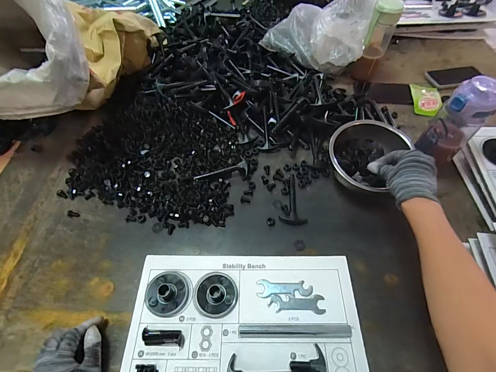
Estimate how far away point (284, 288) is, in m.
0.459
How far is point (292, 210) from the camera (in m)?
0.554
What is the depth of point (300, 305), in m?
0.445
